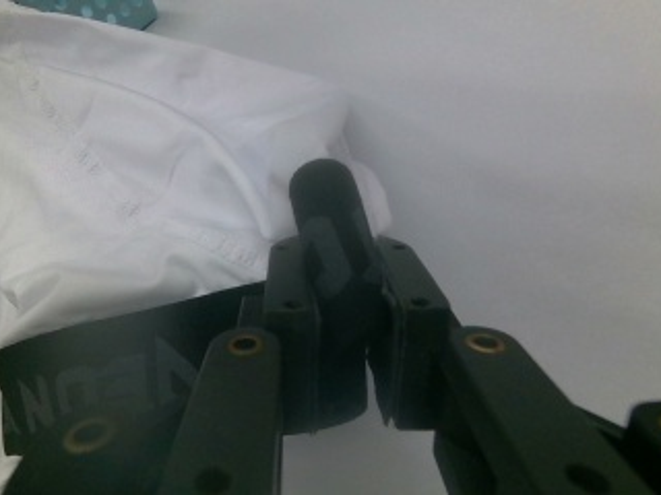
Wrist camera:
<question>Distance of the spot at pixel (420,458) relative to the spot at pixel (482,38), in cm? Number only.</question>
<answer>22.8</answer>
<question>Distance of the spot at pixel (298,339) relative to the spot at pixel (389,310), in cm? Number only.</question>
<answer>1.8</answer>
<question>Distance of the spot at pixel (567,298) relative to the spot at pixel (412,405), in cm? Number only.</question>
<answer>11.4</answer>
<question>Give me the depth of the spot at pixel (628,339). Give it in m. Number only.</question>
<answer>0.155</answer>
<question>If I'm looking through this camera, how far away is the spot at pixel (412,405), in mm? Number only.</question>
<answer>78</answer>
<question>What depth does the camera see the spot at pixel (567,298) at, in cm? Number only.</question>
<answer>16.7</answer>
